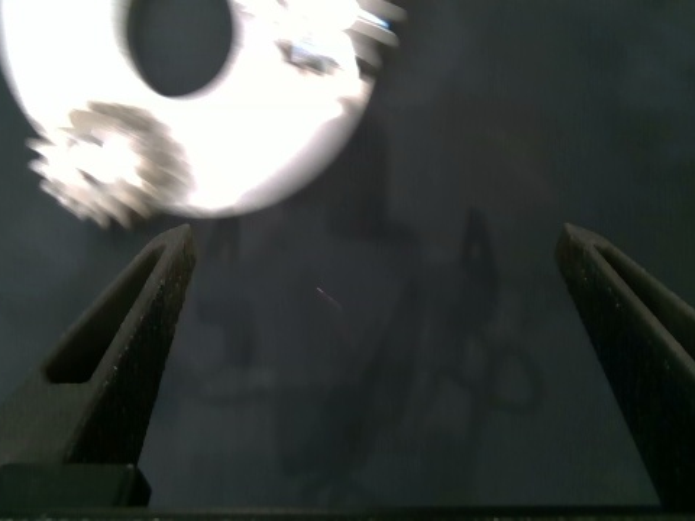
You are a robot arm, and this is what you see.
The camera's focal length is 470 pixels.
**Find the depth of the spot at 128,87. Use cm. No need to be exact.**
Approximately 18 centimeters.

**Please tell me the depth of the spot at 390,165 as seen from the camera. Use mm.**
Approximately 193 millimeters.

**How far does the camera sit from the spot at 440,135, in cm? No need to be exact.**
Approximately 19 centimeters.

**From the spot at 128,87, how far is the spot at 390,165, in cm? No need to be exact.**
Approximately 11 centimeters.

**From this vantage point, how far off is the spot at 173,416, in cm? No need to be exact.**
Approximately 22 centimeters.

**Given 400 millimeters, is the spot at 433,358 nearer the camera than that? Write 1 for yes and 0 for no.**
1

